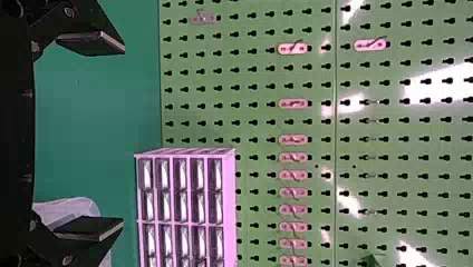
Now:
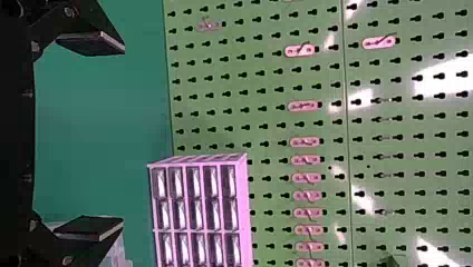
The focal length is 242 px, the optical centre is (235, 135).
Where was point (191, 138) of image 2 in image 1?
[180, 131]
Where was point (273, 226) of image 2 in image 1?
[258, 222]
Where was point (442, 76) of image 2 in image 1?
[429, 81]
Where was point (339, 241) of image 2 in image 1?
[322, 239]
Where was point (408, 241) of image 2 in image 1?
[389, 241]
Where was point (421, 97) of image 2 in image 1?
[407, 101]
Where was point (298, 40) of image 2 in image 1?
[291, 38]
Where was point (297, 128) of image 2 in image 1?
[286, 125]
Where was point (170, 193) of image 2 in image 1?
[155, 184]
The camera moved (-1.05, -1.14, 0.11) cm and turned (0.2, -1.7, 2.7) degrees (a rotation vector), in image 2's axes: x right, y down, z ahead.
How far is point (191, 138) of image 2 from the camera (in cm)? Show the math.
In image 1: (180, 131)
Lens distortion: small
Corrected for the turn = (180, 131) rotated by (-0.2, 1.7, -2.7) degrees = (187, 134)
Disparity in x = 187 - 191 = -4 px, too small to triangulate
Estimated depth ≈ 72.0 cm
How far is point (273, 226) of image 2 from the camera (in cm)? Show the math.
In image 1: (258, 222)
Lens distortion: small
Corrected for the turn = (258, 222) rotated by (-0.2, 1.7, -2.7) degrees = (269, 222)
Disparity in x = 269 - 273 = -4 px, too small to triangulate
Estimated depth ≈ 69.5 cm
